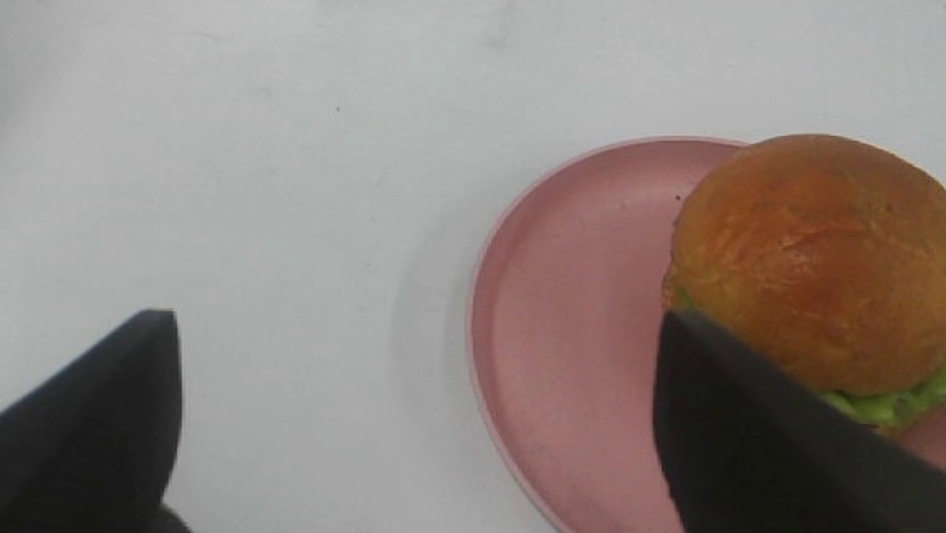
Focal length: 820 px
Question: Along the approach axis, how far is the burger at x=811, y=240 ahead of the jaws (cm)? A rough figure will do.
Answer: 15 centimetres.

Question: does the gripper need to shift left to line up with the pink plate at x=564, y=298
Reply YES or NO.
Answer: NO.

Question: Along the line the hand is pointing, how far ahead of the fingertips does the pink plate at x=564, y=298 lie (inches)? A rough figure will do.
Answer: 9 inches.

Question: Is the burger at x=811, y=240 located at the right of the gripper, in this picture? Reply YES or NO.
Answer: YES.

